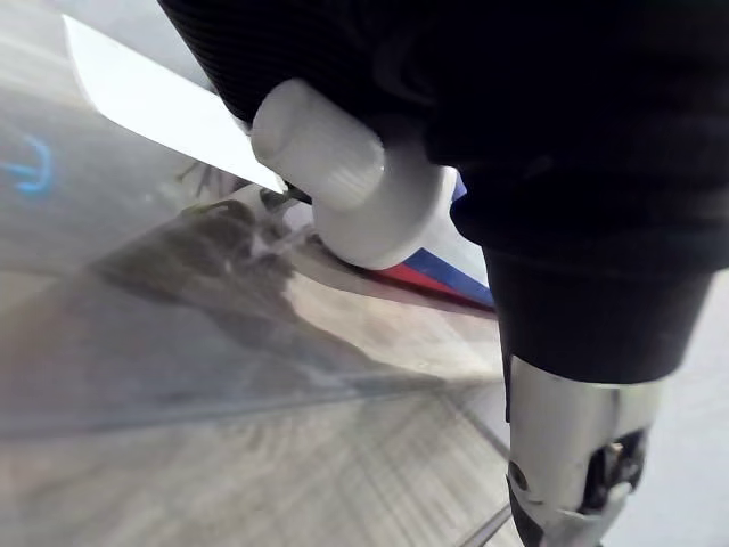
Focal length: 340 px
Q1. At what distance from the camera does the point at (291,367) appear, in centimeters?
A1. roughly 9.5 cm

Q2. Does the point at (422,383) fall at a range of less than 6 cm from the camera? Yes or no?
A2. no

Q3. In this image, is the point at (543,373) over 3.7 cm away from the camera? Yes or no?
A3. yes

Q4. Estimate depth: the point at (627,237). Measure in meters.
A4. roughly 0.044 m

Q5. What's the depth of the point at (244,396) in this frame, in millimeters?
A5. roughly 84 mm

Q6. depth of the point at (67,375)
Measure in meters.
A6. roughly 0.065 m

